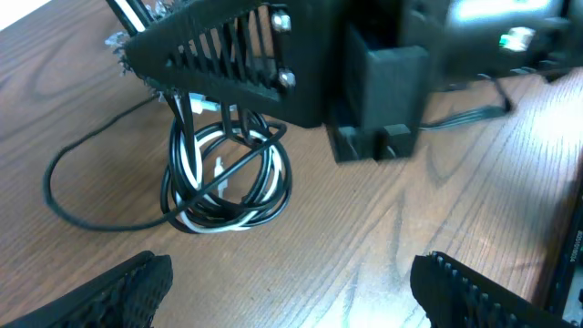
camera range gap the spot at <180, 42> over the spot at <393, 57>: 0.029m.
range the spot at <112, 266> to the spot at <299, 312>: 0.197m.
the spot at <240, 96> depth: 0.118m.
estimated 3D distance, the spot at <339, 298> to the spot at <393, 57>: 0.295m.
depth at the spot at <299, 312>: 0.307m.
Euclidean distance the spot at <228, 294> to the spot at <180, 42>: 0.267m.
lens-to-spot at <339, 298> distance: 0.317m.
